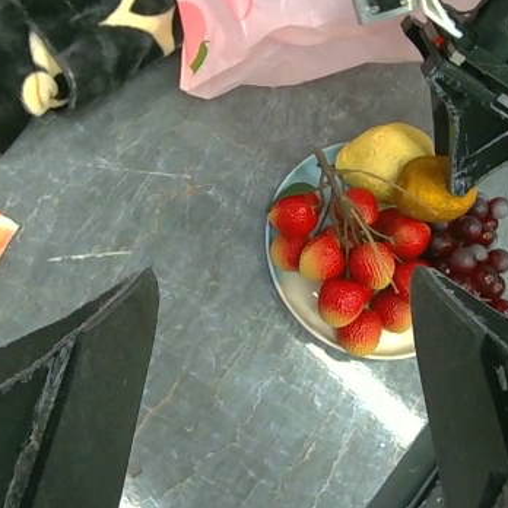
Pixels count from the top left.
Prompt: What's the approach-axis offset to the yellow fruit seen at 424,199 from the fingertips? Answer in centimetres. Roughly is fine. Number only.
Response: 22

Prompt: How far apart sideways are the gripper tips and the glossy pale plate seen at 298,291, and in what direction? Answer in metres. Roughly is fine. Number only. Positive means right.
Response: 0.01

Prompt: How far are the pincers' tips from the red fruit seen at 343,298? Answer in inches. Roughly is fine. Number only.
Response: 12

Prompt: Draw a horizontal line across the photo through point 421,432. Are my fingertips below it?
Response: no

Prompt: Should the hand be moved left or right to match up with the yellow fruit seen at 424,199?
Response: right

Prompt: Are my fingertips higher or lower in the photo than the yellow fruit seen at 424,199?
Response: lower

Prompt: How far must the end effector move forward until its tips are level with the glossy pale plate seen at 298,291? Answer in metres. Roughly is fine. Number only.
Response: 0.19

